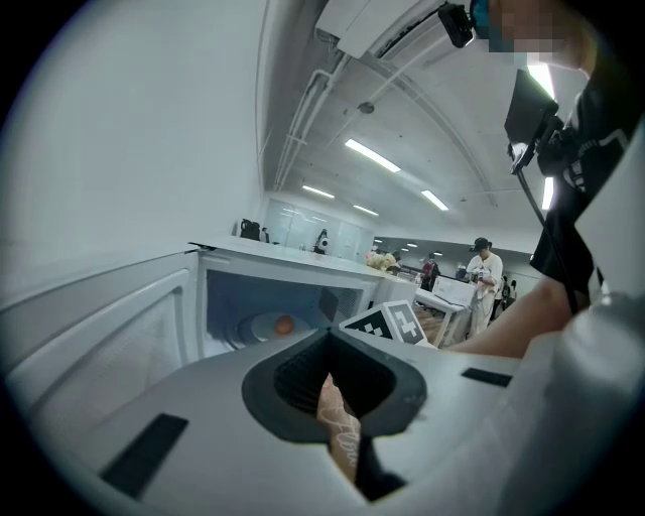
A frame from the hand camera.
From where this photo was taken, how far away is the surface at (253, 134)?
About 131.5 centimeters.
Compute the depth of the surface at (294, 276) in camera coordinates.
Looks like 23.6 centimeters.
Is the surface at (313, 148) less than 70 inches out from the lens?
No.
